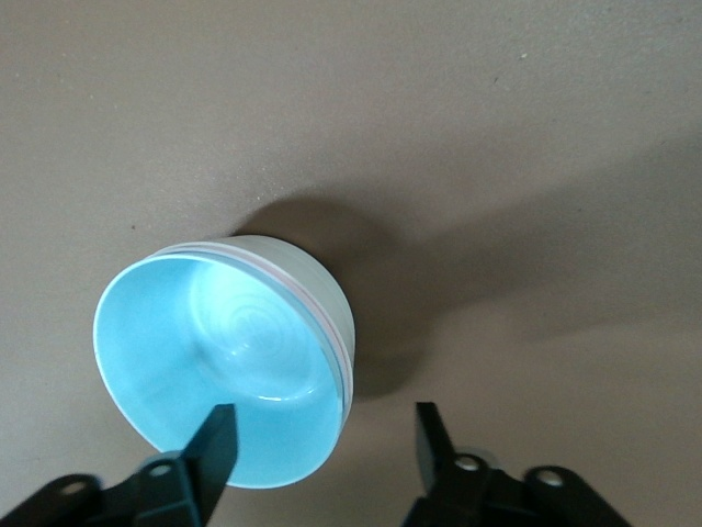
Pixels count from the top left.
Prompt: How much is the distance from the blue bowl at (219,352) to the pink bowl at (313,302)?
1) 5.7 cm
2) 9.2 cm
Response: 2) 9.2 cm

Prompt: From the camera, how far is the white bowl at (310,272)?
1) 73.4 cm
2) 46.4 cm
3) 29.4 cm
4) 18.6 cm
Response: 4) 18.6 cm

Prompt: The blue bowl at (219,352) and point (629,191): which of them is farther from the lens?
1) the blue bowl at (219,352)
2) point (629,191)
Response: 1) the blue bowl at (219,352)

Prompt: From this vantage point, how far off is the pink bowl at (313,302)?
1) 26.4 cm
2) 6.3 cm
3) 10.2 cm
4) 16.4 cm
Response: 4) 16.4 cm

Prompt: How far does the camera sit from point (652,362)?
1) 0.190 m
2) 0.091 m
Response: 1) 0.190 m

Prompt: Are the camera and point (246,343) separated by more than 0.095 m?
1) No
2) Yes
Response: 2) Yes

